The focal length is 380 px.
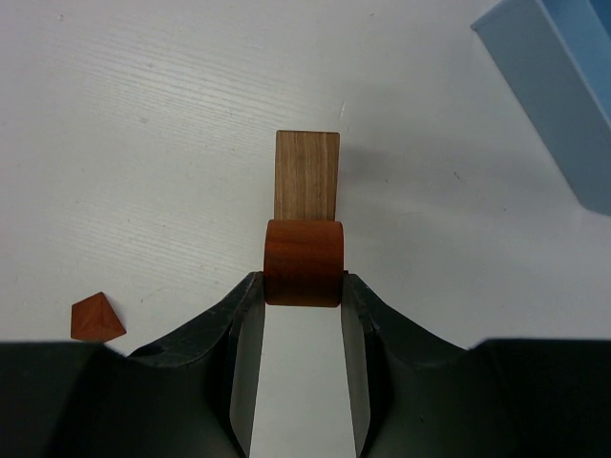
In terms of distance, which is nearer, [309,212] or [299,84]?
[309,212]

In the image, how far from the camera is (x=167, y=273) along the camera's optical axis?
29.9 centimetres

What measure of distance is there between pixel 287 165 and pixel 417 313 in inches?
7.58

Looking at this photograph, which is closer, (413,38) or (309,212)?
(309,212)

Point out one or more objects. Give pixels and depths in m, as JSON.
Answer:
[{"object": "tan block", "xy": [306, 172], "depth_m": 0.179}]

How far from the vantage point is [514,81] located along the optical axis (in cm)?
25.8

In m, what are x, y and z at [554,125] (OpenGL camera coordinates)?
(0.171, 0.069, -0.252)

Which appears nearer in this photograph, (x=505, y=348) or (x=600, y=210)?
(x=505, y=348)

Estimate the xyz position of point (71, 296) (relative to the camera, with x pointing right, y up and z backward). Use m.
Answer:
(-0.188, -0.056, -0.303)

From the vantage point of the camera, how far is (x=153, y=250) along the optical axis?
29.4 cm

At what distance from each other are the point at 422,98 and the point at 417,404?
25.6 centimetres

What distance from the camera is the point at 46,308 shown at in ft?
1.00

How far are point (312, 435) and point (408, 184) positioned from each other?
0.777 ft

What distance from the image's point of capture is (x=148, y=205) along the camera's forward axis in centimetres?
28.6

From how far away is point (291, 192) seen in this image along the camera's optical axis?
0.18 meters

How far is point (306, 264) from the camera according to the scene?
0.14 metres

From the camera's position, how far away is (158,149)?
0.906 feet

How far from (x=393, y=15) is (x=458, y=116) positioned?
84mm
